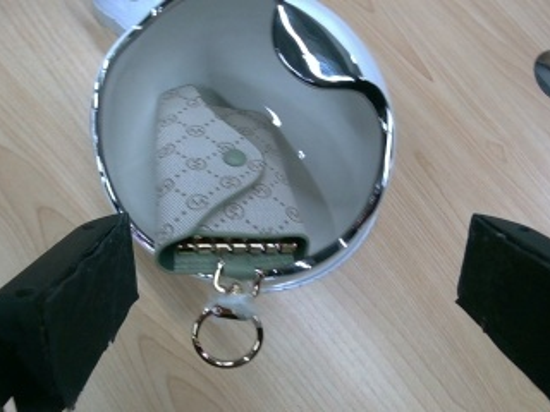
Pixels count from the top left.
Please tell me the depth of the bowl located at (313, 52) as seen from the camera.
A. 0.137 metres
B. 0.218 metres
A. 0.137 metres
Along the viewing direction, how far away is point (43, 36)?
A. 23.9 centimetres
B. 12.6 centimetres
A. 23.9 centimetres
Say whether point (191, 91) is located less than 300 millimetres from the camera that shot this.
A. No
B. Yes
B. Yes
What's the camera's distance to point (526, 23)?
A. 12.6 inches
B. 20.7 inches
A. 12.6 inches
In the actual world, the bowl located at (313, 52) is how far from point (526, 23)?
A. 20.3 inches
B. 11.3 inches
B. 11.3 inches
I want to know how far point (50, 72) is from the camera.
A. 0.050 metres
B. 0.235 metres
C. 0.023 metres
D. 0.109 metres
B. 0.235 metres
